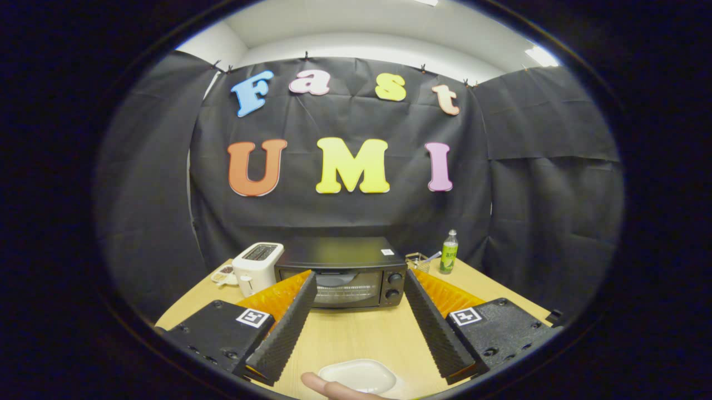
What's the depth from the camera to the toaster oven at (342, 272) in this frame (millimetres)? That's 395 millimetres.
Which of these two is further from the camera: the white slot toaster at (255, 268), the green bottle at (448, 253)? The green bottle sits farther back.
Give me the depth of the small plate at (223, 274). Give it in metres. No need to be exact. Around 0.50 metres.
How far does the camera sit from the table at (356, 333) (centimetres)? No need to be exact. Looks like 35 centimetres.
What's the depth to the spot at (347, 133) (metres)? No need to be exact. I'd estimate 0.85 metres.
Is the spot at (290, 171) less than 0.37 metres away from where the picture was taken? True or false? false
